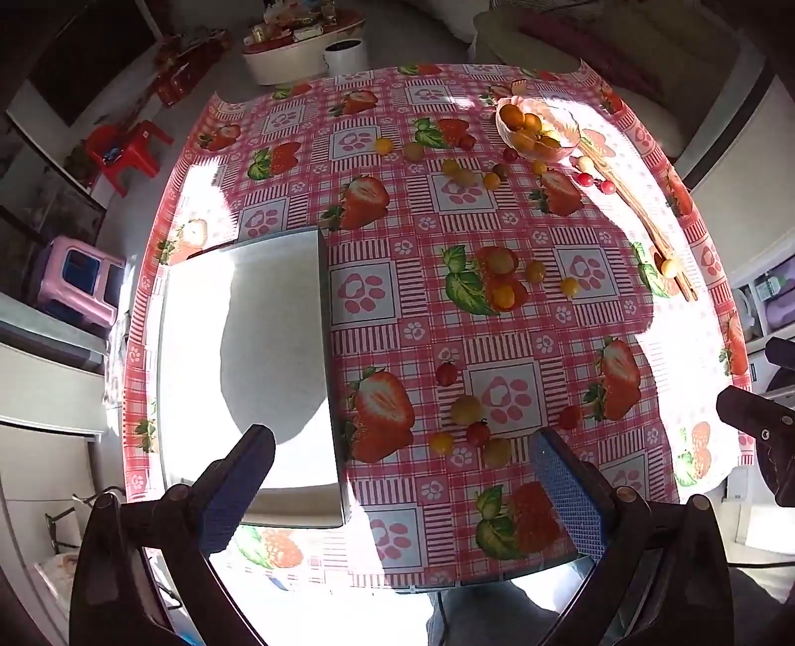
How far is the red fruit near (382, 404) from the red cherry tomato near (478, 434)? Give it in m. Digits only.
0.091

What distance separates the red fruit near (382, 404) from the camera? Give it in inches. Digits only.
10.9

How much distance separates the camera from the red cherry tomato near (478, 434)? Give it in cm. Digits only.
25.5

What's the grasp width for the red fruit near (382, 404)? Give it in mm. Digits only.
48

